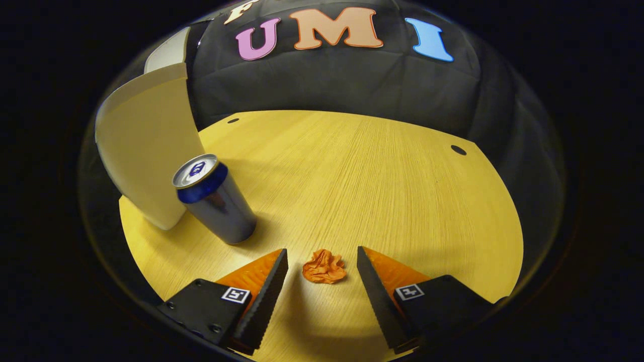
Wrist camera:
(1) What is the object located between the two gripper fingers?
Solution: It is a small crumpled orange item that resembles a wad of paper.
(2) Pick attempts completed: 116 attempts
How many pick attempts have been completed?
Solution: A total of 116 attempts have been completed.
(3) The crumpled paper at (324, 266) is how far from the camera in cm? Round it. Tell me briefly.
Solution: The depth is 15cm.
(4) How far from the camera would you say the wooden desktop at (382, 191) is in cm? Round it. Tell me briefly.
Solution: Around 22cm.
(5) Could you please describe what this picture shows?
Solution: A fisheye view shows a two-fingered gripper over a light wooden surface holding a can, a crumpled orange item and a cream-coloured curved object, with colourful letters on a dark backdrop behind.
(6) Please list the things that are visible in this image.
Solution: Can, crumpled orange item, gripper fingers, wooden desktop, cream-coloured curved object, coloured letters
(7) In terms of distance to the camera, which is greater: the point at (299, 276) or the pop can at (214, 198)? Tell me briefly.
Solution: the point at (299, 276)
